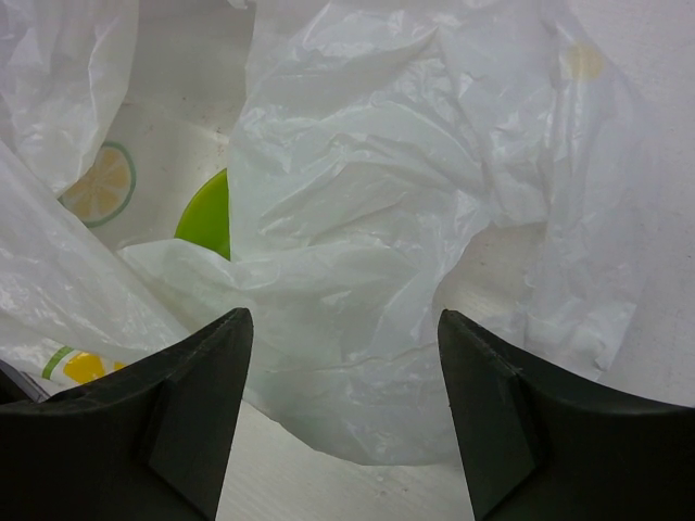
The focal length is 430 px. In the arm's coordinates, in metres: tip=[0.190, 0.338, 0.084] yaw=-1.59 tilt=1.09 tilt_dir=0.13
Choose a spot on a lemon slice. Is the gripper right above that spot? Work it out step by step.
Lemon slice: at (101, 185)
Spot straight below the gripper: (361, 322)
Gap right in the picture: about -0.209 m
Gap up in the picture: about 0.107 m
Picture right, in the arm's axes = (cos(yaw), sin(yaw)) = (cos(-1.59), sin(-1.59)) = (-0.019, -1.000)
Picture up, in the arm's axes = (-sin(yaw), cos(yaw)) = (1.000, -0.019)
Move = gap right * picture right + gap up * picture up = -0.209 * (-0.019, -1.000) + 0.107 * (1.000, -0.019) = (0.111, 0.207) m
Target = tip + move = (0.190, 0.338) + (0.111, 0.207) = (0.301, 0.545) m
Distance to move = sqrt(0.111^2 + 0.207^2) = 0.235 m
Lined up (within 0.02 m)? 0.235 >= 0.02, so no
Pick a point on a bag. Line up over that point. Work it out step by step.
Bag: at (358, 207)
Spot straight below the gripper: (361, 322)
Gap right in the picture: about 0.001 m
Gap up in the picture: about 0.047 m
Picture right, in the arm's axes = (cos(yaw), sin(yaw)) = (cos(-1.59), sin(-1.59)) = (-0.019, -1.000)
Picture up, in the arm's axes = (-sin(yaw), cos(yaw)) = (1.000, -0.019)
Move = gap right * picture right + gap up * picture up = 0.001 * (-0.019, -1.000) + 0.047 * (1.000, -0.019) = (0.047, -0.002) m
Target = tip + move = (0.190, 0.338) + (0.047, -0.002) = (0.237, 0.336) m
Distance to move = sqrt(0.047^2 + (-0.002)^2) = 0.047 m
Lined up before moving (within 0.02 m)? 0.047 >= 0.02, so no
